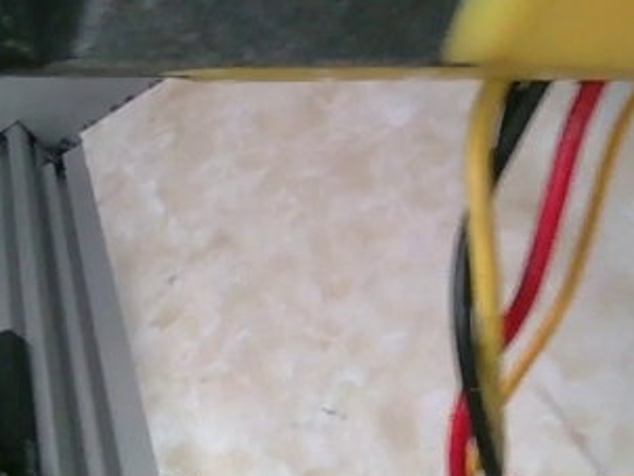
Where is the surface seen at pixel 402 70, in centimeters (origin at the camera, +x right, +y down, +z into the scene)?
(0.7, -1.4, 7.0)

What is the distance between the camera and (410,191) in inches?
15.35

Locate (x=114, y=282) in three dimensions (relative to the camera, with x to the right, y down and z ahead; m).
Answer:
(-0.107, 0.023, 0.450)

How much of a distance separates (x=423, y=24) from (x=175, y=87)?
496 mm

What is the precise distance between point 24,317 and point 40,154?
0.574 ft

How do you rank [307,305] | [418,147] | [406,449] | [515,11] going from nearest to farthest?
[515,11]
[406,449]
[307,305]
[418,147]

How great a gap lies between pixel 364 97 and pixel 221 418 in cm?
19.2

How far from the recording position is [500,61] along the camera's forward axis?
0.07 m

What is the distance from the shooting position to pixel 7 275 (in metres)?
0.49

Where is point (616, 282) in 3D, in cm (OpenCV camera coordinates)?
(11.5, 1.7, 30.9)

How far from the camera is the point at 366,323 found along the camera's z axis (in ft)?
1.16

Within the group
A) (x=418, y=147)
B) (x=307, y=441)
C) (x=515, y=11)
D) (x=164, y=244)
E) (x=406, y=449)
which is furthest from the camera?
(x=164, y=244)

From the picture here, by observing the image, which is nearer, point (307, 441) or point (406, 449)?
point (406, 449)

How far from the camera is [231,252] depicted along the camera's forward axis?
420 millimetres

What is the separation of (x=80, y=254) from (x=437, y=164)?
21.5 cm

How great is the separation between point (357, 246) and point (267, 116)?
0.13m

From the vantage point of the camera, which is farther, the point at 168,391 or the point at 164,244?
the point at 164,244

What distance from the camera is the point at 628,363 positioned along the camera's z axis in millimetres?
287

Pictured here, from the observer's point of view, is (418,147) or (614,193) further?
(418,147)

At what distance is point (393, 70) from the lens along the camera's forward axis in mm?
71

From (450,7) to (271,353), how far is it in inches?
12.12

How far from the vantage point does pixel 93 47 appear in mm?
71

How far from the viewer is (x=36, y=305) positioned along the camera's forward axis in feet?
1.51
